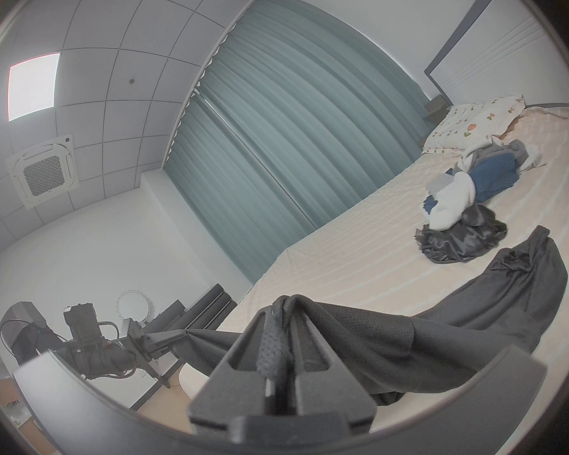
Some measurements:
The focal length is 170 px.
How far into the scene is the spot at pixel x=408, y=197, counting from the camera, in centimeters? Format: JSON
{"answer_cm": 68.8}
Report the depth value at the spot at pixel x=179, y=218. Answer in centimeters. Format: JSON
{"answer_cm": 245.6}
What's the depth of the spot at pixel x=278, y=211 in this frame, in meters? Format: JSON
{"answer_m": 2.032}
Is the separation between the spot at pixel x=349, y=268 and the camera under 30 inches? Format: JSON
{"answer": true}
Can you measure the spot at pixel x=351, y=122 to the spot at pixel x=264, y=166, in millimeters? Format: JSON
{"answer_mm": 1048}
